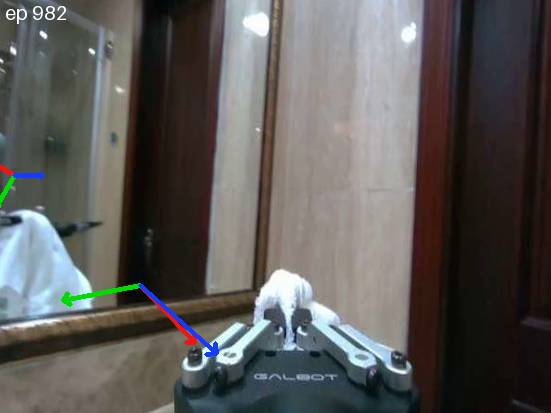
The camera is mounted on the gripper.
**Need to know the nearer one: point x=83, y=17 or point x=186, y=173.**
point x=186, y=173

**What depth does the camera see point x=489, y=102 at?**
27.9 inches

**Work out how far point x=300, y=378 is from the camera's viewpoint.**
4.7 inches

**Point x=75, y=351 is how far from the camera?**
20.2 inches

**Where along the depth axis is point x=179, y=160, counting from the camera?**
58.8 inches

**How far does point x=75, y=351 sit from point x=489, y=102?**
36.9 inches

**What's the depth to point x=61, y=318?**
19.2 inches

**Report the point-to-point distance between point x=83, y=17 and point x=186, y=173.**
50.4 inches

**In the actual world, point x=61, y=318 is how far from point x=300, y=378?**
20.6 inches

